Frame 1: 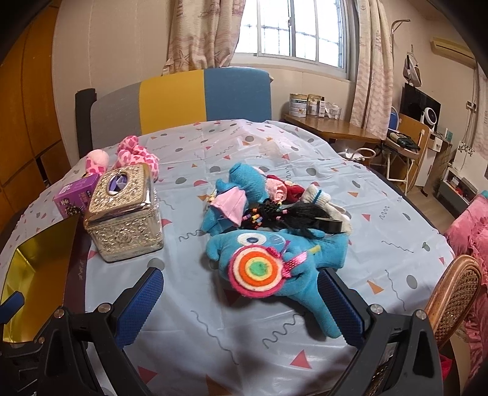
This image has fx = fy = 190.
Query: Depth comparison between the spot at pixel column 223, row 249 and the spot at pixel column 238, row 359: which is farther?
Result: The spot at pixel column 223, row 249.
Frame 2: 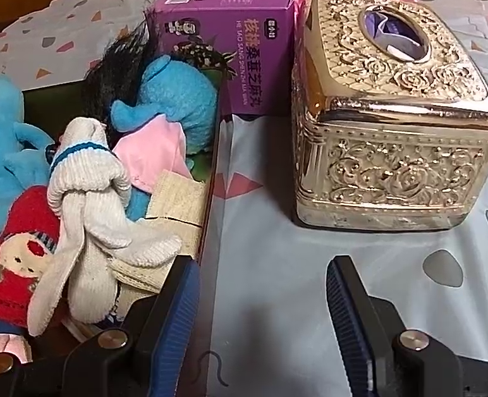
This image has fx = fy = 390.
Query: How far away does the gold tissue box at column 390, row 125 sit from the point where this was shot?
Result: Roughly 7.0 inches.
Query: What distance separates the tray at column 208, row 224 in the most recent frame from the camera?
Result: Roughly 7.8 inches.
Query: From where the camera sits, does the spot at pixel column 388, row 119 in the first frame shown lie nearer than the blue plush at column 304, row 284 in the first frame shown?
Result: Nope.
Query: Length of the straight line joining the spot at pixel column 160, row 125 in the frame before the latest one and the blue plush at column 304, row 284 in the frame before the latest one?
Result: Roughly 40.0 inches.
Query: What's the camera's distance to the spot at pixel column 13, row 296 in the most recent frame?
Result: Roughly 6.6 inches.
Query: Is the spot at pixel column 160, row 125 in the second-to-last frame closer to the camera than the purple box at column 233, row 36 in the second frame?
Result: Nope.
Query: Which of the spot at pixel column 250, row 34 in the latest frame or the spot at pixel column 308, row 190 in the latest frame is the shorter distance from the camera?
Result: The spot at pixel column 308, row 190 in the latest frame.
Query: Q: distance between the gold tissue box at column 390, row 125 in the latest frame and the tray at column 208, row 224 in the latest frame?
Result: Roughly 4.1 inches.
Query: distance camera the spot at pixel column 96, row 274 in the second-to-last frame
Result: Roughly 9.3 inches.
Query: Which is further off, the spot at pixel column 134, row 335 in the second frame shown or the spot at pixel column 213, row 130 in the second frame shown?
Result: The spot at pixel column 213, row 130 in the second frame shown.
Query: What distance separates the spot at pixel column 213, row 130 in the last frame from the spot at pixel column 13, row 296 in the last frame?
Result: Roughly 7.0 inches.
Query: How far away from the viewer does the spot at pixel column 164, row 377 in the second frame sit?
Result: Roughly 3.0 inches.
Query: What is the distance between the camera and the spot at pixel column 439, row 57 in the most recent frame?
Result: Roughly 7.9 inches.
